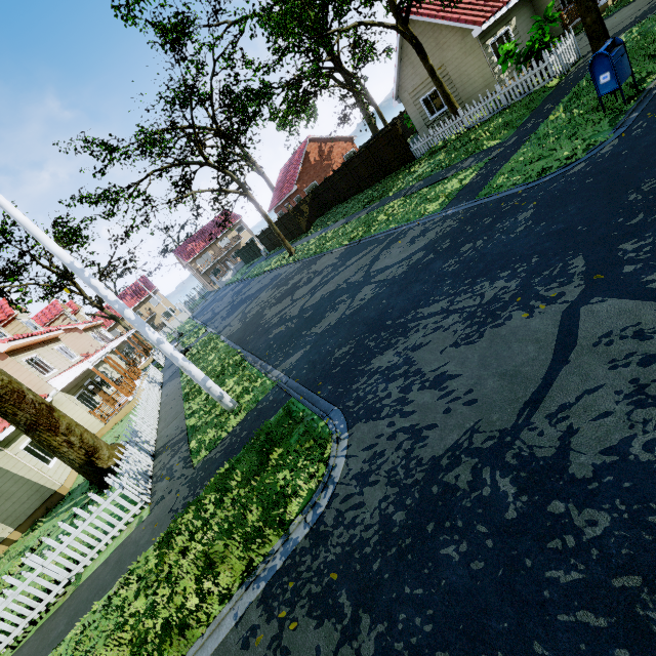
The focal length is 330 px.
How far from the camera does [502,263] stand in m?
5.80

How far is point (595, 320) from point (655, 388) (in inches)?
43.7

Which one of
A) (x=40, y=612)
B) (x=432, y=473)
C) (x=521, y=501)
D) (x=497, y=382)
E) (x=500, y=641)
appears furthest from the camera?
(x=40, y=612)

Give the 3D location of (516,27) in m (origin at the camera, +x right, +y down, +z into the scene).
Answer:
(10.05, -16.08, 17.53)

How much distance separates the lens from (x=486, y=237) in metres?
6.97

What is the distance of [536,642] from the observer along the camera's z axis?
217cm

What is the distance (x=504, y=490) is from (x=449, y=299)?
3.70m

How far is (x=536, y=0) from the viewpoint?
1773 cm

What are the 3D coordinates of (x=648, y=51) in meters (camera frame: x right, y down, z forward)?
(8.34, -7.19, 8.54)

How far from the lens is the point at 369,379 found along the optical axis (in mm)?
5766

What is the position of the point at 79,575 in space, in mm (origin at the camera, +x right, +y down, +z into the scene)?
(-5317, 5295, 7016)

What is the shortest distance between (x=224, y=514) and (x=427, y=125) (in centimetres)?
2230

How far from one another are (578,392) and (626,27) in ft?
55.4

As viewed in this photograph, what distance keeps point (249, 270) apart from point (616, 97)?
123 ft

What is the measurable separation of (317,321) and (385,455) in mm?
6118

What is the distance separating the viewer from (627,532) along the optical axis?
7.50 feet

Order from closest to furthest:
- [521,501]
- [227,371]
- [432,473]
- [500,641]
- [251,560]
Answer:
1. [500,641]
2. [521,501]
3. [432,473]
4. [251,560]
5. [227,371]

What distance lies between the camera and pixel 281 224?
32312 millimetres

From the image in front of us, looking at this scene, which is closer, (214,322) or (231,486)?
(231,486)

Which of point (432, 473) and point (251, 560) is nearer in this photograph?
point (432, 473)

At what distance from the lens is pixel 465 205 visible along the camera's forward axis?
9.20 meters

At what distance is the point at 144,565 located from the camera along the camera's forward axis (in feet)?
19.2

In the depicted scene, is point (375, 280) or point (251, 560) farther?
point (375, 280)
